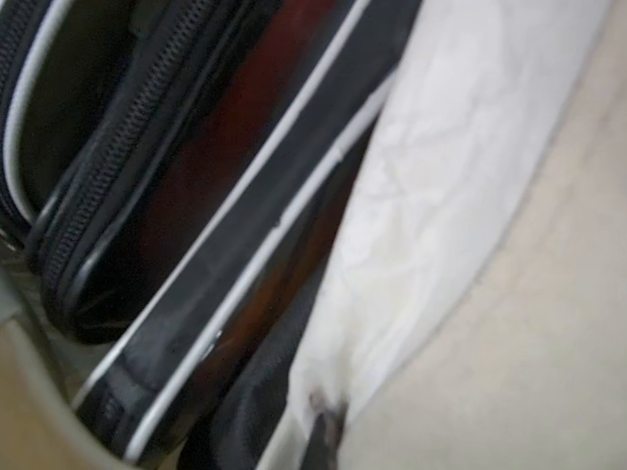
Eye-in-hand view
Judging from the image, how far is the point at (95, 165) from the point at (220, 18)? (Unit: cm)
5.8 centimetres.
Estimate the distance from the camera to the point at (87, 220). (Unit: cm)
15.7 centimetres.
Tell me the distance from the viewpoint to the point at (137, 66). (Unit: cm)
14.3 centimetres.
